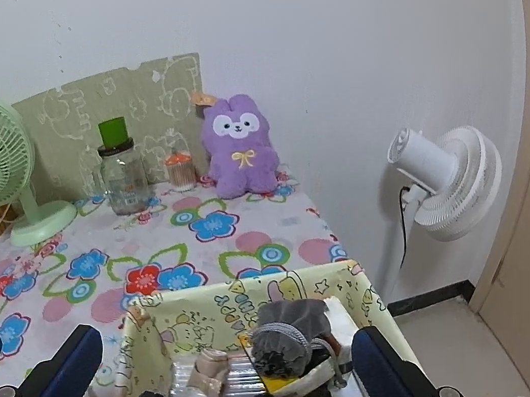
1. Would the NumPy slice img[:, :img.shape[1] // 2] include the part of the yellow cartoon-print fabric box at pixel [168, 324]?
yes
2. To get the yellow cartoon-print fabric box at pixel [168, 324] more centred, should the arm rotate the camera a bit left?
yes
